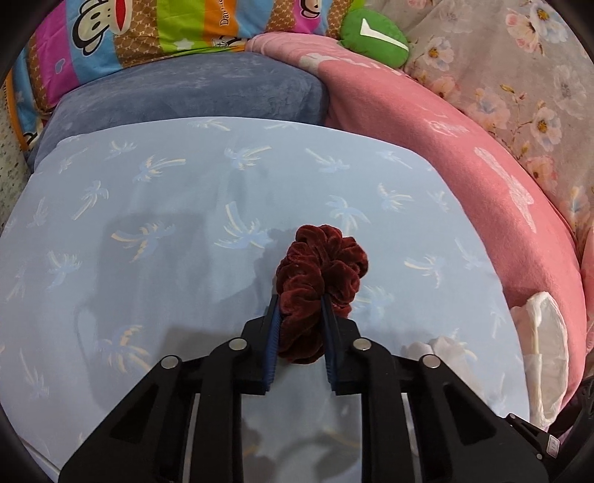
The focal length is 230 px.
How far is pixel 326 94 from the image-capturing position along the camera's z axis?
1.673ft

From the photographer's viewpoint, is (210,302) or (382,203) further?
(382,203)

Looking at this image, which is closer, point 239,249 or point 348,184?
point 239,249

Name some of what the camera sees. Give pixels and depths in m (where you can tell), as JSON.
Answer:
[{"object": "dark red scrunchie", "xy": [320, 275], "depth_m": 0.122}, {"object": "green plush", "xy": [375, 37]}, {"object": "blue-grey cushion", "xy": [185, 97], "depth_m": 0.319}, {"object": "striped monkey-print pillow", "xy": [148, 26]}]

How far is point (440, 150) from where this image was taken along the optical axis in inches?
13.41

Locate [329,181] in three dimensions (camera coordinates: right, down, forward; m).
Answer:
(0.027, -0.061, 0.221)

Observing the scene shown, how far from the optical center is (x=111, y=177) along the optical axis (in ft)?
0.538

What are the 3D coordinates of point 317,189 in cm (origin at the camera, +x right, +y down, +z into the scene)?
(1.4, -5.0, 20.9)

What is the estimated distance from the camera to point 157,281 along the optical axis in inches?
5.03

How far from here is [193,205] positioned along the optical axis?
6.61 inches

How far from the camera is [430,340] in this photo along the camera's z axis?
0.493ft

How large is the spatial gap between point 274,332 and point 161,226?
0.122 m

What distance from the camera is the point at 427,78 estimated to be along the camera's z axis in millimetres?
735

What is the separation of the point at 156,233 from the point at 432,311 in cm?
23.1

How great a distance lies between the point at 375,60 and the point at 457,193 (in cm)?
82.4

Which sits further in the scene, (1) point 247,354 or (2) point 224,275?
(2) point 224,275

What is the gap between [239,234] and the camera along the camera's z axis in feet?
0.535

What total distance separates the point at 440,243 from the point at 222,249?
0.215m
